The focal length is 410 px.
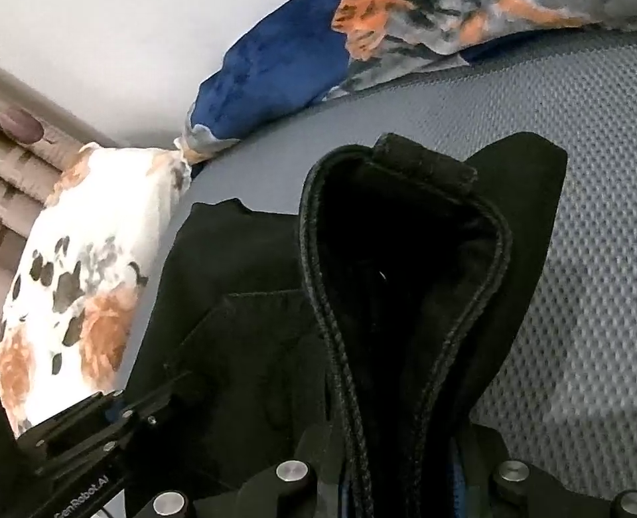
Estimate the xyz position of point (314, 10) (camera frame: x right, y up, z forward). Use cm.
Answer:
(-1.4, 22.0, 31.9)

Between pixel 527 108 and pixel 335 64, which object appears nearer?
pixel 527 108

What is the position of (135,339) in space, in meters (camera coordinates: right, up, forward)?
(-0.275, -0.112, 0.558)

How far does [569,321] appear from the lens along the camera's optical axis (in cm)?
16.6

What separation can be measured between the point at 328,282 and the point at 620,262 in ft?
0.511

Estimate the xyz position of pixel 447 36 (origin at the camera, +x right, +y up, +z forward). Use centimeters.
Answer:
(9.0, 17.2, 26.9)

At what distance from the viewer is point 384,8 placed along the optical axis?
27.8 centimetres

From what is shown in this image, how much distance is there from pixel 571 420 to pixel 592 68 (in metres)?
0.225

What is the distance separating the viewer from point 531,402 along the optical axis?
0.537ft

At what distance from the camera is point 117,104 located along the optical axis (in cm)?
77.0

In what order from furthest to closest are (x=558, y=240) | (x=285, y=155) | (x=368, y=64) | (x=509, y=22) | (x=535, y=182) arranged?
(x=285, y=155), (x=368, y=64), (x=509, y=22), (x=558, y=240), (x=535, y=182)

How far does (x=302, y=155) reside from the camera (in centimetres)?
41.2

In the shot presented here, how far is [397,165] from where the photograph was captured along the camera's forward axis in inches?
3.80

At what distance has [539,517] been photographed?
0.055 metres

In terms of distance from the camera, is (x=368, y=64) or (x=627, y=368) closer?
(x=627, y=368)

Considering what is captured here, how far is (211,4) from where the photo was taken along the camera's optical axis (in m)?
0.452

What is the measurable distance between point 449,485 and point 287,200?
34.0 cm

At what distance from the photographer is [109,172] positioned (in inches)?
27.16

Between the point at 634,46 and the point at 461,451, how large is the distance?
0.927ft

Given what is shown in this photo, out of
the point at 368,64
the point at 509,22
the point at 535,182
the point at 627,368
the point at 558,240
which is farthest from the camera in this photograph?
the point at 368,64

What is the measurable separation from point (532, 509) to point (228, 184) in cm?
51.2

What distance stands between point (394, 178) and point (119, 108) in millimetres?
884

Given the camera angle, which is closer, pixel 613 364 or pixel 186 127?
pixel 613 364
